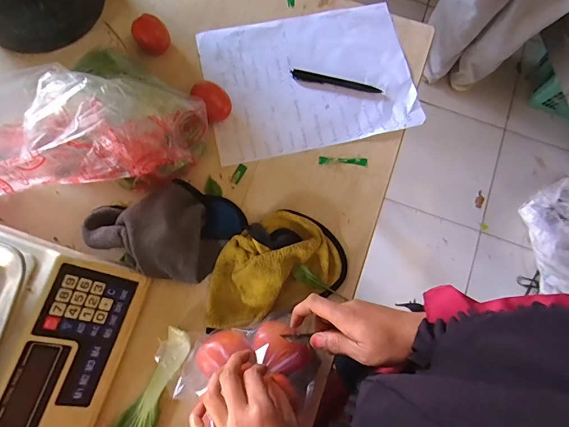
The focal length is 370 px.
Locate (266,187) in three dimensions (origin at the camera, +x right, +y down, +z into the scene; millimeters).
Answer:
(-24, -35, 500)

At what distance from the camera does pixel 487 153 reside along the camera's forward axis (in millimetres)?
1392

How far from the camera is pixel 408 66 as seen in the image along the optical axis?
1.788ft

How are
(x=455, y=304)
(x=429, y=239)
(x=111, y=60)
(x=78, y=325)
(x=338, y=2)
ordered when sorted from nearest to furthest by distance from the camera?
(x=455, y=304) < (x=78, y=325) < (x=111, y=60) < (x=338, y=2) < (x=429, y=239)

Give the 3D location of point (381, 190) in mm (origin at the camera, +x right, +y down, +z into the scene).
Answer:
(135, -32, 511)

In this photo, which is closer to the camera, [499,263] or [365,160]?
[365,160]

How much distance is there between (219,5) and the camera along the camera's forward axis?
56.2 centimetres

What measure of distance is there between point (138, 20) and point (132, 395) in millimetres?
497

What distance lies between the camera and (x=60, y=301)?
1.290ft

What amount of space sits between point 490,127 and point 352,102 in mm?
1098

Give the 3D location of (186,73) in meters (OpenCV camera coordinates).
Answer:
(-0.142, -0.204, 0.536)

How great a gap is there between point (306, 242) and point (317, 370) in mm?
155

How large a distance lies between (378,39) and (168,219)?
408 millimetres

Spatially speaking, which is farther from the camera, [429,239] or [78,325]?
[429,239]

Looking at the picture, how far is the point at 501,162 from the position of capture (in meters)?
1.387

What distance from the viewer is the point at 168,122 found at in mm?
422

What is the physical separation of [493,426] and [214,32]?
0.560 meters

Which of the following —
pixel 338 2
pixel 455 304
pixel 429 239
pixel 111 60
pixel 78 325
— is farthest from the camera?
pixel 429 239

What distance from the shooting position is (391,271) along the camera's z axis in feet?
4.089

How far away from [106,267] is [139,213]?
7.2cm

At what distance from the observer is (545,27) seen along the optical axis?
114.4cm

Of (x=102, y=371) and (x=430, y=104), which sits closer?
(x=102, y=371)

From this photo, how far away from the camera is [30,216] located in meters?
0.484
